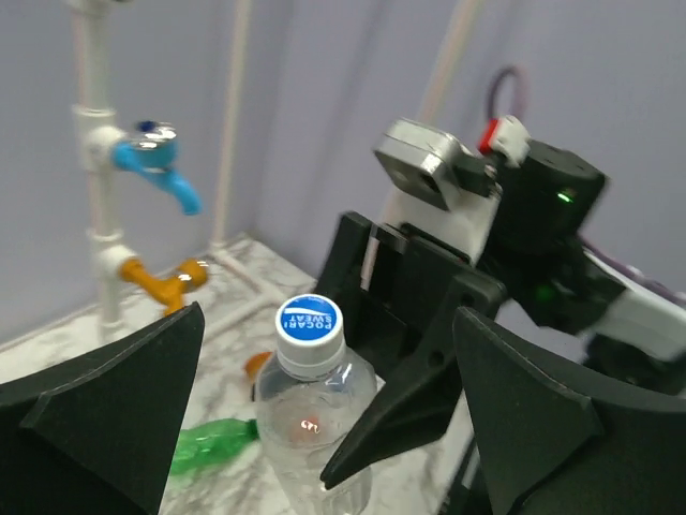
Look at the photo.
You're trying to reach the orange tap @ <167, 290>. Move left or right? Left.
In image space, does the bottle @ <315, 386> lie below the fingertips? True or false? True.
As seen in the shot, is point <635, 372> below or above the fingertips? Below.
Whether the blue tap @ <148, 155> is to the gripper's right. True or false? False.
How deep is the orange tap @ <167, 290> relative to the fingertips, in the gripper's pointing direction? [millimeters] 205 mm.
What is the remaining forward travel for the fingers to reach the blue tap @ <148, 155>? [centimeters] 21.6 cm.
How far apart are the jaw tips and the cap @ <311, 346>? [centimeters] 2.7 cm.
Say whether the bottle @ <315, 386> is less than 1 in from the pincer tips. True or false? False.
